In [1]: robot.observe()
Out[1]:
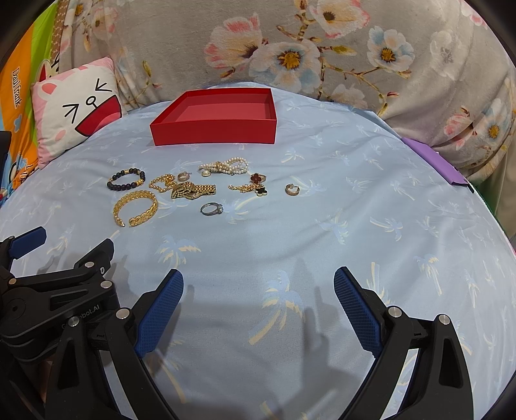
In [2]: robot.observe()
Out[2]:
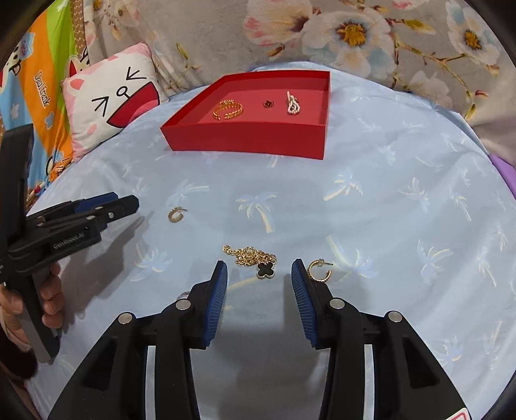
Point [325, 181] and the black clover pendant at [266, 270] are 11.6 cm apart.
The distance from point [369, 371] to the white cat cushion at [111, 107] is 74.0 cm.
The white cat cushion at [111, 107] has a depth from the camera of 40.7 cm.
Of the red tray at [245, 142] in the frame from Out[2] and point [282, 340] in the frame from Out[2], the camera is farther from the red tray at [245, 142] in the frame from Out[2].
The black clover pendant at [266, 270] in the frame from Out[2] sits 14.4 cm from the camera.
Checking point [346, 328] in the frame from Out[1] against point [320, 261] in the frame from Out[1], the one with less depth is point [346, 328] in the frame from Out[1].
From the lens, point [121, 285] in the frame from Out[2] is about 14.5 cm away.
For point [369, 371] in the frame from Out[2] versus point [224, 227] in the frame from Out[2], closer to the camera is point [369, 371] in the frame from Out[2].
